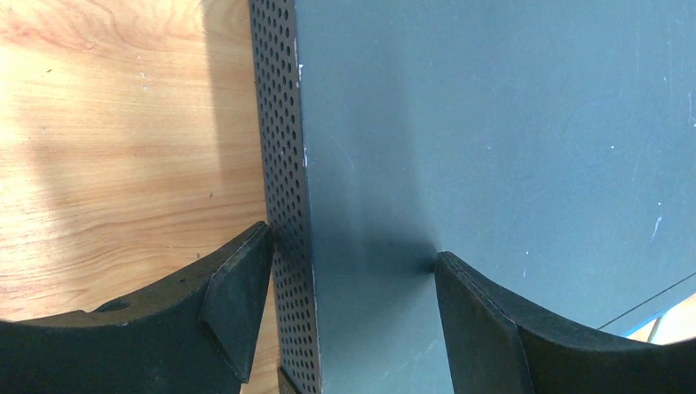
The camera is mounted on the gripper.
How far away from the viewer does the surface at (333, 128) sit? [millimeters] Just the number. 118
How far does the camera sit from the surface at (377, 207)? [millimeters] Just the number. 131
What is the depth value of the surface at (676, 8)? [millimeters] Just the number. 220
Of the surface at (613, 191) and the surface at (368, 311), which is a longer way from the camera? surface at (613, 191)
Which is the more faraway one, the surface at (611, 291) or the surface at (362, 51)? surface at (611, 291)
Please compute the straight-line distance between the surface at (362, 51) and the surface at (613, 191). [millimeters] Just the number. 180
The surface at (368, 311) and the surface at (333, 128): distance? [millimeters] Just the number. 65
